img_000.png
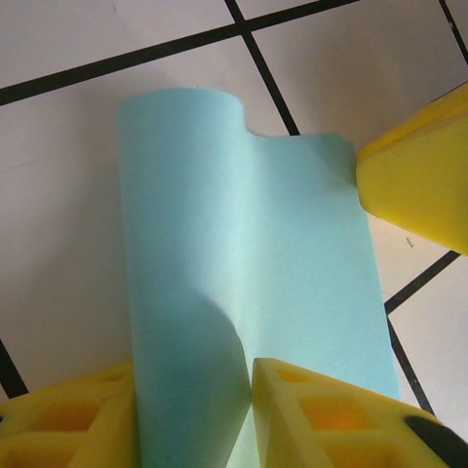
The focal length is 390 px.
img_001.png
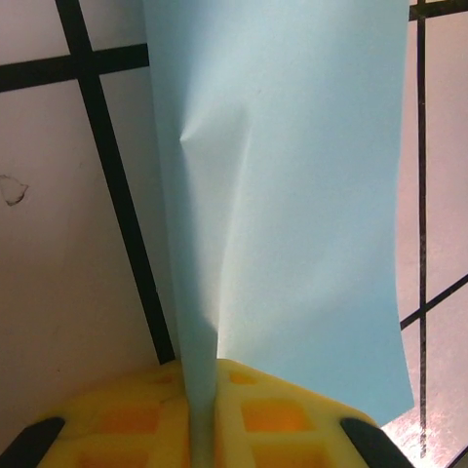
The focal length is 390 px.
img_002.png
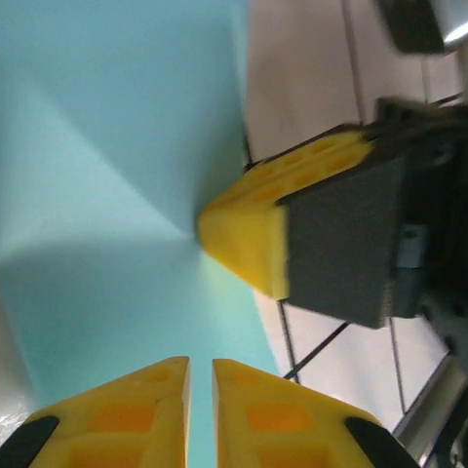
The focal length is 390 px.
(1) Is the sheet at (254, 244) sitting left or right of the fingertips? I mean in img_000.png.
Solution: Right
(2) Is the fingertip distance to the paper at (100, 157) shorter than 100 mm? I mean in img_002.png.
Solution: Yes
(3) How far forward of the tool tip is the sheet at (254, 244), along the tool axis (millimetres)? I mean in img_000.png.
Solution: 28 mm
